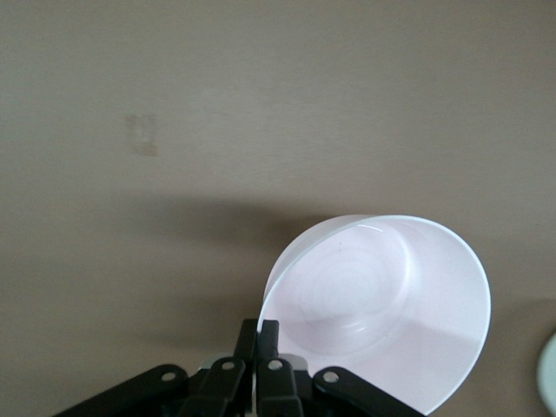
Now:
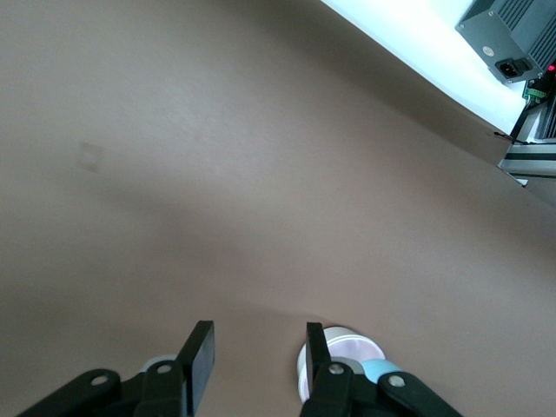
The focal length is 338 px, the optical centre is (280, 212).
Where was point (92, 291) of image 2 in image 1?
[214, 338]
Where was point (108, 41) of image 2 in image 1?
out of view
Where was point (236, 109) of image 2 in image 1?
out of view
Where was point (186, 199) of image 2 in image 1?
[311, 163]
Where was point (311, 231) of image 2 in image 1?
[538, 159]
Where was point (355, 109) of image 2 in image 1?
out of view
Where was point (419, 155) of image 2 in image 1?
out of view
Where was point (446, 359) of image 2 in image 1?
out of view
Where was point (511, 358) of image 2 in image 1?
out of view
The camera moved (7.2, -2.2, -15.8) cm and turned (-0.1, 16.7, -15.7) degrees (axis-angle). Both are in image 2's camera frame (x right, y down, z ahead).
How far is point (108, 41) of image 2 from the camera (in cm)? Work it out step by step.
In image 1: out of view, so can't triangulate
Depth ~ 34.2 cm
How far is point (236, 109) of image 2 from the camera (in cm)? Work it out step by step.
In image 1: out of view, so can't triangulate
Depth ~ 38.7 cm
